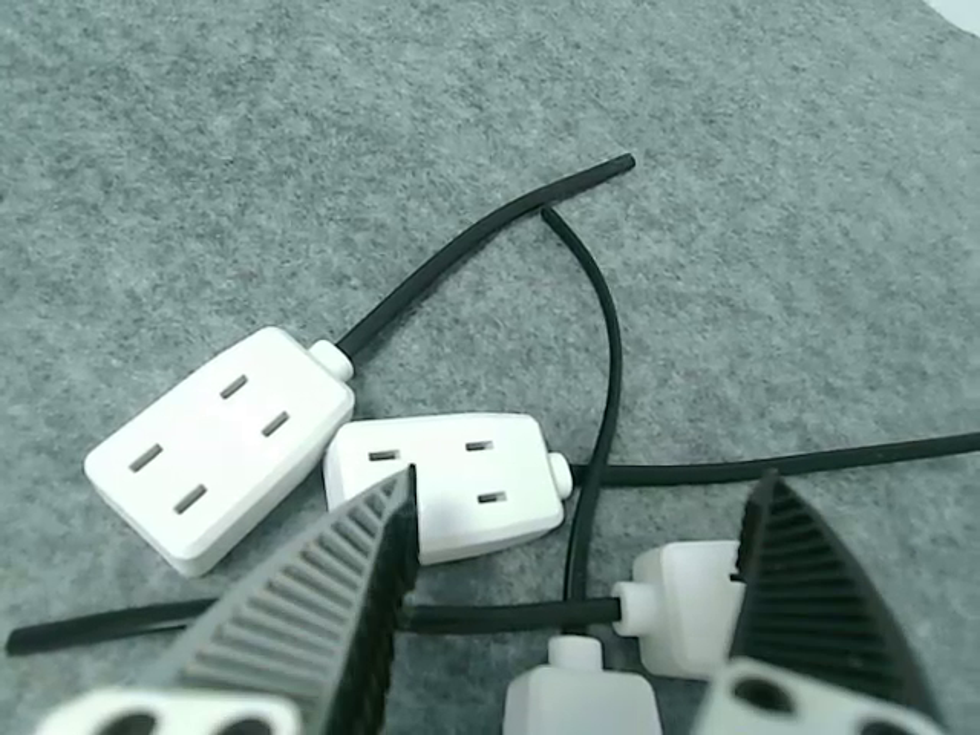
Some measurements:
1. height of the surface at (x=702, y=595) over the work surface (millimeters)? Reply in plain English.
Its height is 19 millimeters.
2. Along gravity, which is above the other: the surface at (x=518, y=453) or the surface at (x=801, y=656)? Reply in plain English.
The surface at (x=801, y=656) is higher.
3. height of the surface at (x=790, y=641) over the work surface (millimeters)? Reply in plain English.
It's 84 millimeters up.
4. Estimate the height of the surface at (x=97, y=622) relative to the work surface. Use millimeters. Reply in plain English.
Its height is 0 millimeters.
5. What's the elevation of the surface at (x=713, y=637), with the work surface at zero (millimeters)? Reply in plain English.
Its height is 18 millimeters.
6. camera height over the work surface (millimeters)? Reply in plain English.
The camera is at 161 millimeters.
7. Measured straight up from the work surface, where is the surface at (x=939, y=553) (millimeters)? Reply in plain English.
It's 0 millimeters up.
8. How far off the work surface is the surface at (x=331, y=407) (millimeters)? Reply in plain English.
It's 19 millimeters up.
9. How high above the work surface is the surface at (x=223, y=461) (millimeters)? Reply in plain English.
Its height is 20 millimeters.
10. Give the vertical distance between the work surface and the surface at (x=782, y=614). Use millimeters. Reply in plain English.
Its height is 81 millimeters.
